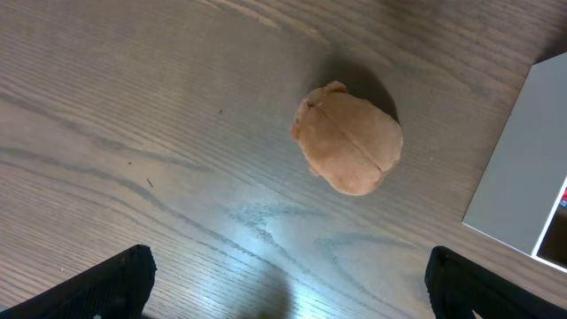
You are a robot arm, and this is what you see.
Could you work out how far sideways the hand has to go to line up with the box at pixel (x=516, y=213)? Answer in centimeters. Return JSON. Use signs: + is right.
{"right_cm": 19.7}
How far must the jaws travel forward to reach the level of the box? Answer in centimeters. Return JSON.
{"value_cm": 12.7}
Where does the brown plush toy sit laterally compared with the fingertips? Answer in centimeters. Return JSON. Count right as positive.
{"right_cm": 5.4}
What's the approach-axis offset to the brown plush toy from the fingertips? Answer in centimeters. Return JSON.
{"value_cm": 16.2}
